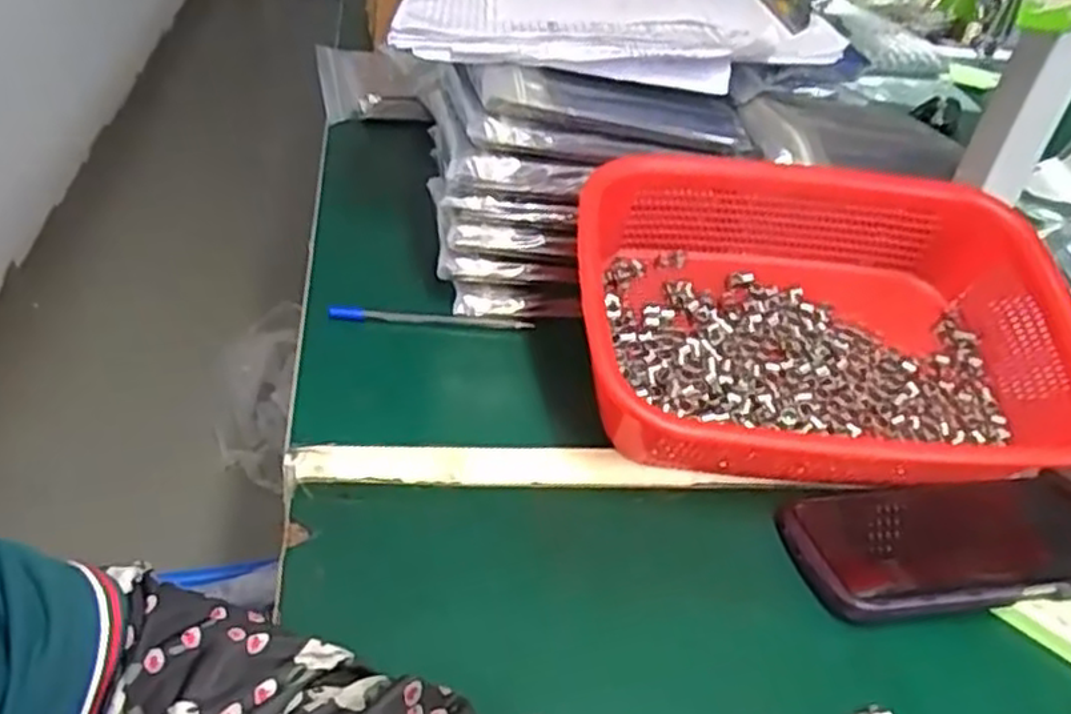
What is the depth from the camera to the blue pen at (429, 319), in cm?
60.0
